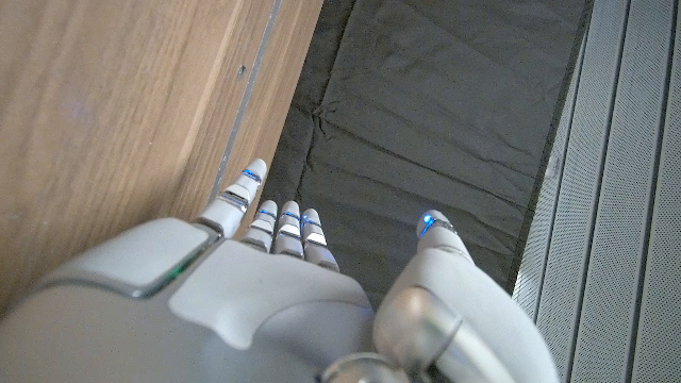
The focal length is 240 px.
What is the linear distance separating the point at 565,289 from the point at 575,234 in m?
0.282

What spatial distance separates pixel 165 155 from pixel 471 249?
82.7cm

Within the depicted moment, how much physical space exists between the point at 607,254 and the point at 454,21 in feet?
4.172

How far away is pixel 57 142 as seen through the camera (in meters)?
0.096

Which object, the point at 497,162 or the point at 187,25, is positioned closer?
the point at 187,25

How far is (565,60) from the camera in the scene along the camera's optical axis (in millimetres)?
808

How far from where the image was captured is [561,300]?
49.98 inches

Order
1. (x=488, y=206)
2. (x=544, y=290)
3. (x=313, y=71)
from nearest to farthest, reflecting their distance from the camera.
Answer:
1. (x=313, y=71)
2. (x=488, y=206)
3. (x=544, y=290)

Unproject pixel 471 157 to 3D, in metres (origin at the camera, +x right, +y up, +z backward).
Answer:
(0.435, 0.116, -0.754)

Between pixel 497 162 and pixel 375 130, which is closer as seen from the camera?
pixel 375 130

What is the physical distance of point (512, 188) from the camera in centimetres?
77.8

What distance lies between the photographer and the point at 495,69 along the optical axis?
0.772m

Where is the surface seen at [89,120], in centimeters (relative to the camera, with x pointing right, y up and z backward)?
(-11.0, 3.2, -10.5)

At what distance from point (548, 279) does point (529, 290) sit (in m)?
0.131

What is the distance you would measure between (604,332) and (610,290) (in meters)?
0.175

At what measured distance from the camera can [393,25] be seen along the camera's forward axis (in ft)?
2.299

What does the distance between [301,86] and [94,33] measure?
57.2cm

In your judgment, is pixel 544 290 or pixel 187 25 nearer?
pixel 187 25

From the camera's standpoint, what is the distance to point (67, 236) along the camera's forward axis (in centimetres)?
11.1

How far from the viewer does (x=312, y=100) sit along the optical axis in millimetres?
636

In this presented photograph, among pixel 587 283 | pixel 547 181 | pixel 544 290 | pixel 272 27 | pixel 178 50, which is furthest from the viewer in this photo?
pixel 547 181

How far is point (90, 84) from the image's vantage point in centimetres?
10.2

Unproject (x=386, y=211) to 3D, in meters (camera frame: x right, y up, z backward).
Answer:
(0.149, -0.038, -0.688)
